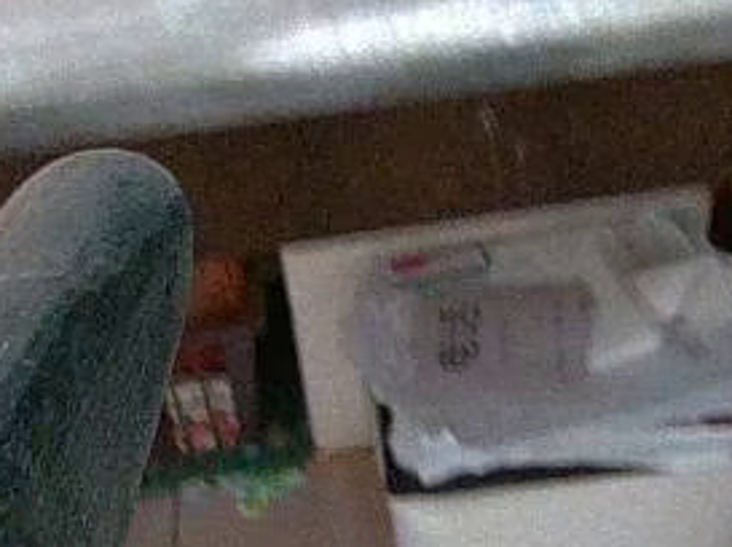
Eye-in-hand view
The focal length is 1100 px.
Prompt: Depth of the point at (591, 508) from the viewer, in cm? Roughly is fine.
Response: Close to 84 centimetres.

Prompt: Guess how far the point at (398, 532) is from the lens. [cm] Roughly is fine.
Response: The depth is 89 centimetres.

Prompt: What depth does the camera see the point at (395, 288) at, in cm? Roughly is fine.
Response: The point at (395, 288) sits about 87 centimetres away.

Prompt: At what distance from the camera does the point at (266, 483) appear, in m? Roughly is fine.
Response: That's 1.05 metres.

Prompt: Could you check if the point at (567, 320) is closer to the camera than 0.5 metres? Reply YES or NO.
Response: NO.

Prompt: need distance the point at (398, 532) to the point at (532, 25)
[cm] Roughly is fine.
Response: About 66 centimetres apart.

